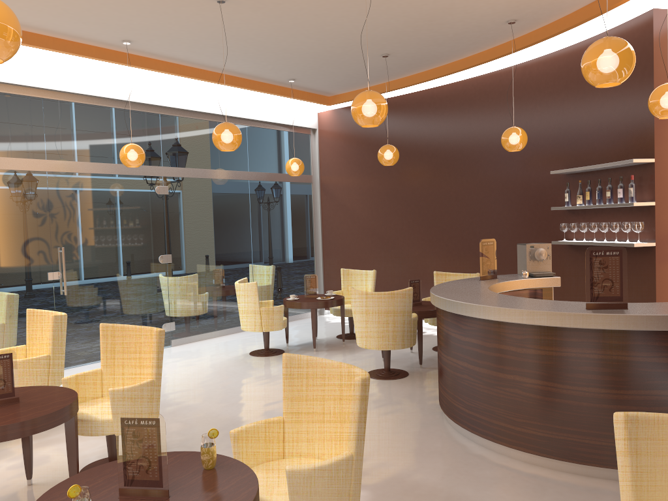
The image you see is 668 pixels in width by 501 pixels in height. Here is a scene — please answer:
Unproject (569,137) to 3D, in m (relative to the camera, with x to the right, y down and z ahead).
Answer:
(2.92, -1.40, 7.17)

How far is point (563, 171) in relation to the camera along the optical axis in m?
6.97

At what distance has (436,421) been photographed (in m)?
4.98

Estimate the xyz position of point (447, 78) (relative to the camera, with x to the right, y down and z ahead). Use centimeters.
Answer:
(173, -263, 884)

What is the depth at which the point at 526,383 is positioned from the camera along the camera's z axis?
3991 millimetres

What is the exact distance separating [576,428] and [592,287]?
93 cm

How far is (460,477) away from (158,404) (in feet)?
7.16

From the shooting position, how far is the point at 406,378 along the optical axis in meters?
6.37

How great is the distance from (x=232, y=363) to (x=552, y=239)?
174 inches

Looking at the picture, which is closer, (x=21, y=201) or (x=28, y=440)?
(x=28, y=440)

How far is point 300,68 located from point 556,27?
11.5 ft

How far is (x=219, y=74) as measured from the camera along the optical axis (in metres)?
8.51

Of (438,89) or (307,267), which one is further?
(307,267)

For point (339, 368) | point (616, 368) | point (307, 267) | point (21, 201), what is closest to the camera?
point (339, 368)

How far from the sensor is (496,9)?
632 centimetres

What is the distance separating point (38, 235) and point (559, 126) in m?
6.62

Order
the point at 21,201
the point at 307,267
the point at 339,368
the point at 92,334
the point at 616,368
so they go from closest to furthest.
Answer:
the point at 339,368
the point at 616,368
the point at 21,201
the point at 92,334
the point at 307,267

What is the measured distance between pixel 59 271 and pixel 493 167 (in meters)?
6.01

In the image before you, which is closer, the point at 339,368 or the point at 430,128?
the point at 339,368

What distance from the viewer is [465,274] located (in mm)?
7878

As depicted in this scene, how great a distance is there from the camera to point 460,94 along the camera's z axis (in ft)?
28.5

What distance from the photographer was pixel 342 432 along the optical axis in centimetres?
302

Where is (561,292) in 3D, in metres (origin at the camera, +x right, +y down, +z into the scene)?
(2.92, 0.54, 7.41)
